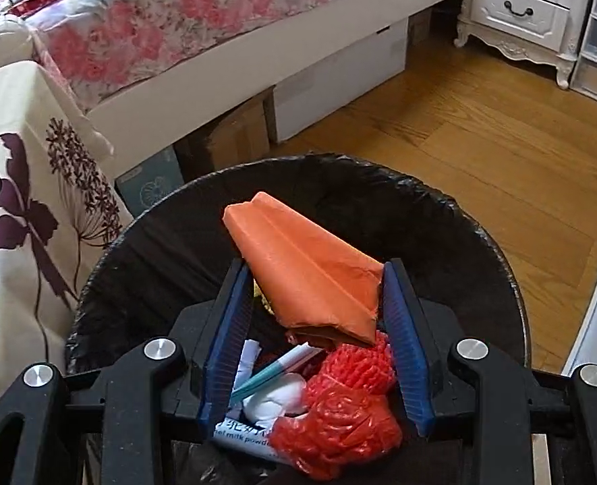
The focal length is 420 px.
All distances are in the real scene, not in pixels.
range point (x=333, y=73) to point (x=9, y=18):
93cm.
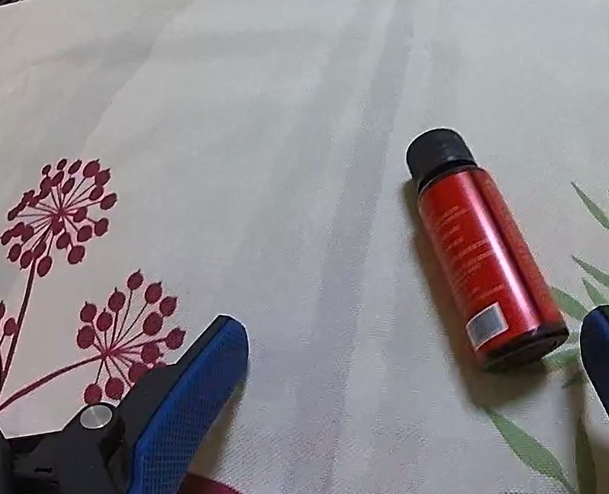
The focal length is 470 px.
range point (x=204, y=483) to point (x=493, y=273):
9cm.
